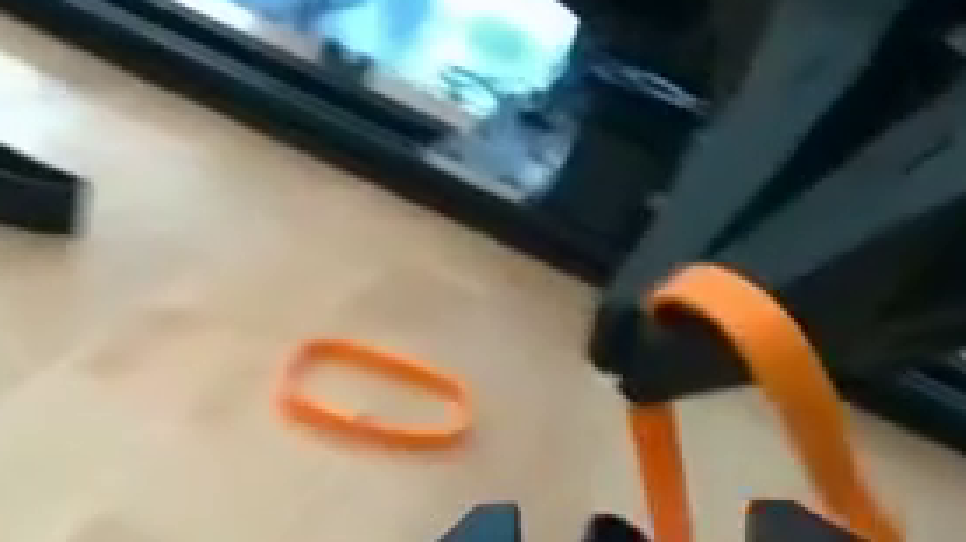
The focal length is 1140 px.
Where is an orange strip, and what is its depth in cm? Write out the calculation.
Position in the image: (316, 414)
Endpoints: (283, 372), (470, 419)
Size in pixels = √((470 − 283)² + (419 − 372)²) = 193 px
Real size ≈ 6.3 cm
Depth = focal length × real size ÷ size in pixels = 1140 × 6.3 ÷ 193 = 37.2 cm
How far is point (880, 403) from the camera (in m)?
0.515
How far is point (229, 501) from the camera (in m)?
0.302
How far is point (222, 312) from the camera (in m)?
0.385
